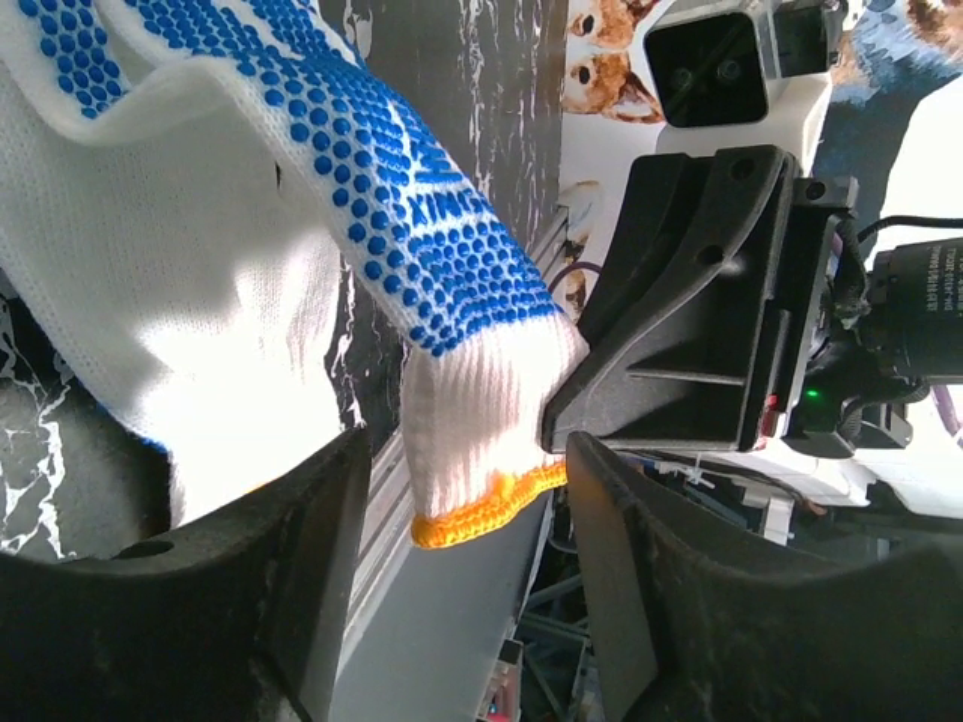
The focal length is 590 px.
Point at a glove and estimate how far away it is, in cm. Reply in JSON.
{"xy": [175, 274], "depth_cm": 16.8}
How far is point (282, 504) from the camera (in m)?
0.093
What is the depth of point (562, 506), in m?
1.021
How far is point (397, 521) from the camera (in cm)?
36.7
